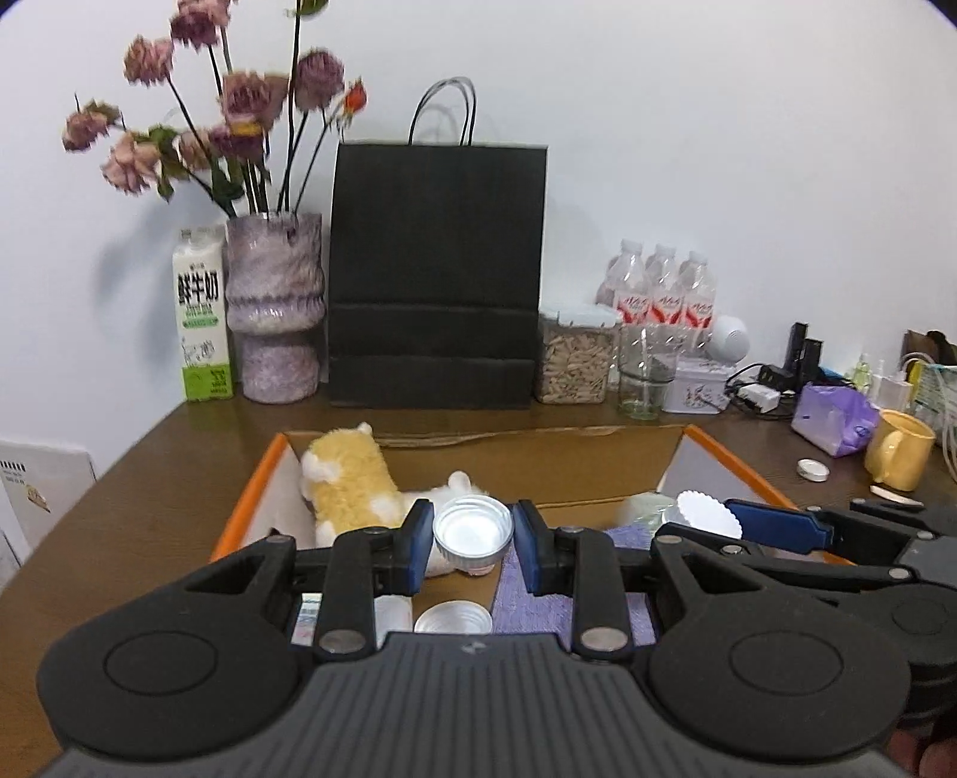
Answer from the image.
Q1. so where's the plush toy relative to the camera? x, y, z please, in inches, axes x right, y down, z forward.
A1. (-2.8, 2.0, 10.1)

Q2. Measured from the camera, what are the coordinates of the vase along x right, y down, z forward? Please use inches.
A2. (-9.3, -4.2, 19.3)

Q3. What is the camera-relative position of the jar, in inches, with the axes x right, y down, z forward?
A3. (5.1, -2.1, 22.2)

